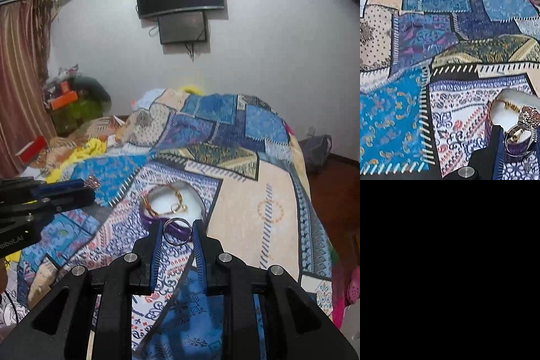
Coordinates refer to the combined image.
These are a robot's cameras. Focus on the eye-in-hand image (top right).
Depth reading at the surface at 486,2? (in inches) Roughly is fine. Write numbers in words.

twenty-nine inches

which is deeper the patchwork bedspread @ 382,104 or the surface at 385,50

the surface at 385,50

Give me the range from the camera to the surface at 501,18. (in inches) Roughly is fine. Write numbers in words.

twenty-eight inches

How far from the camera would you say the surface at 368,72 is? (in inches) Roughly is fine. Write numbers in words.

twenty-two inches

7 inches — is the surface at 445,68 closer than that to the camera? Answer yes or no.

no

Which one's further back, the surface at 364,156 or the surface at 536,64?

the surface at 536,64

